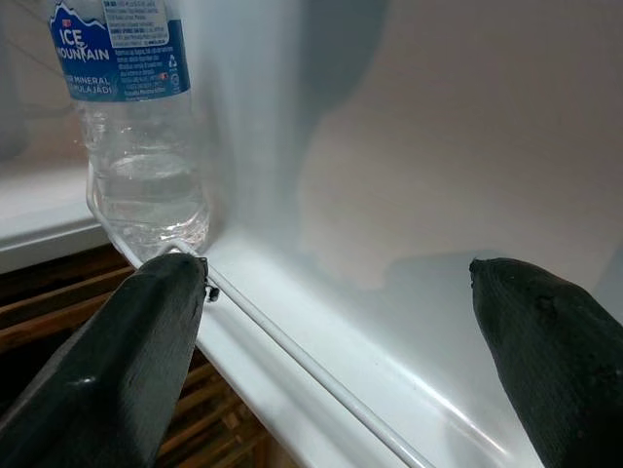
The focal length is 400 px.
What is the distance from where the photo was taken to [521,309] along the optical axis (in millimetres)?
77

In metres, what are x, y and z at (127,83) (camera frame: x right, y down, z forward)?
(-0.090, -0.071, 0.191)

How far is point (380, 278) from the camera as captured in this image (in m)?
0.191

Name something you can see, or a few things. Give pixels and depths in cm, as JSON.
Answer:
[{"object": "bottle", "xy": [136, 128], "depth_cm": 20.8}]

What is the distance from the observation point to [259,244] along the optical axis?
0.260 meters

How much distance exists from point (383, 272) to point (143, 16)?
6.41 inches

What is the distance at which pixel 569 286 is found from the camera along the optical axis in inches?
2.99

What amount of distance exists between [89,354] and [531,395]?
8.0 cm

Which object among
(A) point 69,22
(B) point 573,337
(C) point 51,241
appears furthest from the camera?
(C) point 51,241

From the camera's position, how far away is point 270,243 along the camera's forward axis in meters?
0.252

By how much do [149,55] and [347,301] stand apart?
15.9cm

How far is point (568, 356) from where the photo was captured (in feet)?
0.210

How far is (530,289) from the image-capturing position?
0.251 feet

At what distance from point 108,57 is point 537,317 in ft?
0.655

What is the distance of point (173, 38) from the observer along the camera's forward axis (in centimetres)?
19.8

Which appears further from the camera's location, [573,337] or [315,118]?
[315,118]

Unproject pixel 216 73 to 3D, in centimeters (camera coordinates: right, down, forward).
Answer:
(-5.7, -9.3, 23.6)

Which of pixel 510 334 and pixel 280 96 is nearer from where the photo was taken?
pixel 510 334
